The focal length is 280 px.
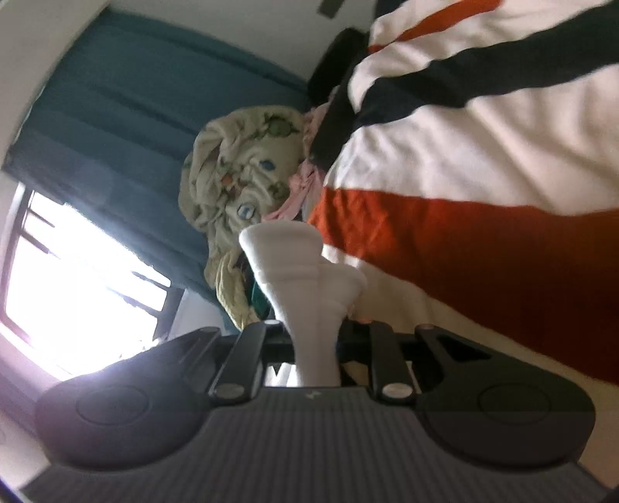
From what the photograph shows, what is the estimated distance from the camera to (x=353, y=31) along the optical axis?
42.43 inches

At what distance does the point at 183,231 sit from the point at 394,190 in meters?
1.35

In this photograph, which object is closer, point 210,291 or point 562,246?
point 562,246

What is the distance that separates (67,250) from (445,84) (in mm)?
2071

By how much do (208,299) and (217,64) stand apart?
1.39 m

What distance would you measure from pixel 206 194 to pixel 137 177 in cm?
53.7

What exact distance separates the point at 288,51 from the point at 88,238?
1662 millimetres

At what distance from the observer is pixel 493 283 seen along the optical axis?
168 mm

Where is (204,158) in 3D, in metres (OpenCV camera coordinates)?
(-0.467, -0.342, 1.139)

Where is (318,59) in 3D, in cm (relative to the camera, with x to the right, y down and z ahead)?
(2.8, -100.4, 140.0)

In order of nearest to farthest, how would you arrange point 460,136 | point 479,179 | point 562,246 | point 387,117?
point 562,246 < point 479,179 < point 460,136 < point 387,117

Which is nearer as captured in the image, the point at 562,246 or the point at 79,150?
the point at 562,246

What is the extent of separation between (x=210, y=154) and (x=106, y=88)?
1022mm

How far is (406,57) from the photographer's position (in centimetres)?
36.4

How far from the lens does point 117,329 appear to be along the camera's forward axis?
4.864 ft

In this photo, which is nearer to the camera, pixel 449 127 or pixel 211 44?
pixel 449 127

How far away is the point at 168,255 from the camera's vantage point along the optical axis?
137.2cm

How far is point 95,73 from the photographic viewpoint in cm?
121.4

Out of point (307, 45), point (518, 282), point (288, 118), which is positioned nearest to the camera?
point (518, 282)

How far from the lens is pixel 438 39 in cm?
31.9

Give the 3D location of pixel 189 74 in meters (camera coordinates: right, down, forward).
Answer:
(-0.753, -0.994, 1.423)

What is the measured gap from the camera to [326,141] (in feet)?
3.10

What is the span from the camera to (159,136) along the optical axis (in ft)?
4.61
